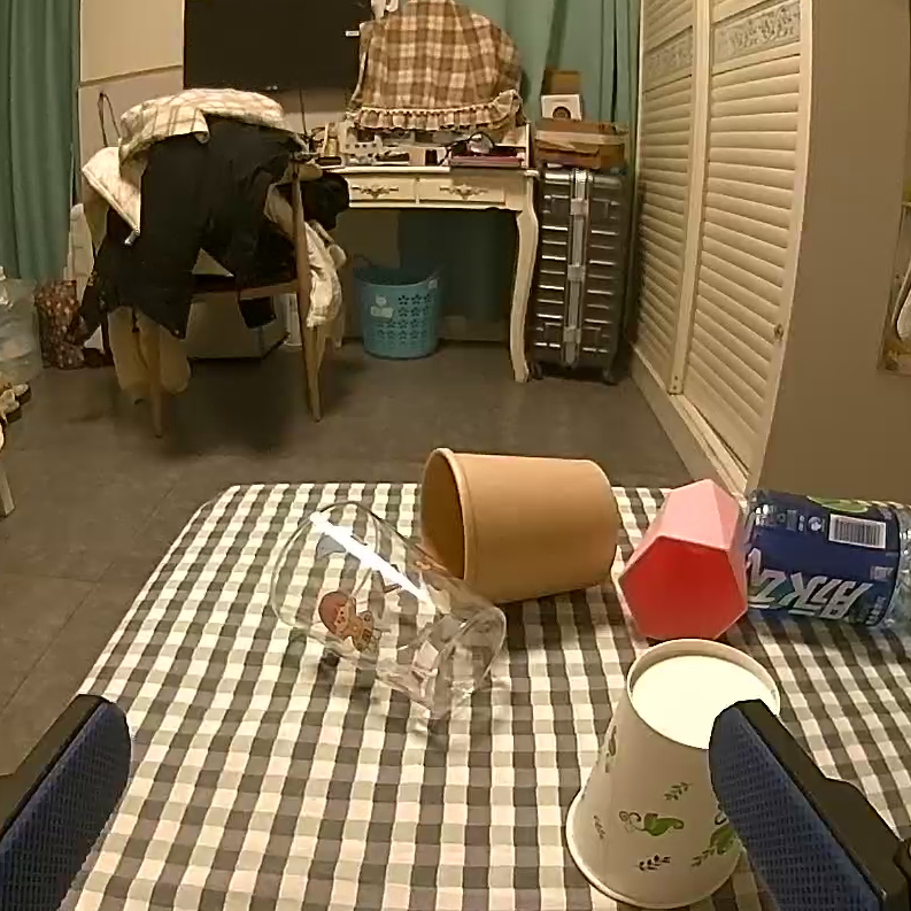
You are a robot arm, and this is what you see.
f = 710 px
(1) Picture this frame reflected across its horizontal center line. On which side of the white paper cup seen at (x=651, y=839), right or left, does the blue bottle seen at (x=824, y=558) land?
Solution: Right.
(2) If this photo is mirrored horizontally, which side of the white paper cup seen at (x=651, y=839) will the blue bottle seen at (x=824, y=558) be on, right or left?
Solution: Left.
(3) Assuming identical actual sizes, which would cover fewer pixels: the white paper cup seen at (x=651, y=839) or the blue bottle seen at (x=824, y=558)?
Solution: The blue bottle.
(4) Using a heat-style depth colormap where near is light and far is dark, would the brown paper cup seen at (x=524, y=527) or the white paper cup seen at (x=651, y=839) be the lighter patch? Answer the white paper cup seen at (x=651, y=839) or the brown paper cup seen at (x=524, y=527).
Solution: The white paper cup.
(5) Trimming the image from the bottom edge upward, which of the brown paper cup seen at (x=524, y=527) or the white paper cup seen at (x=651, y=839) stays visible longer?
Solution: The brown paper cup.
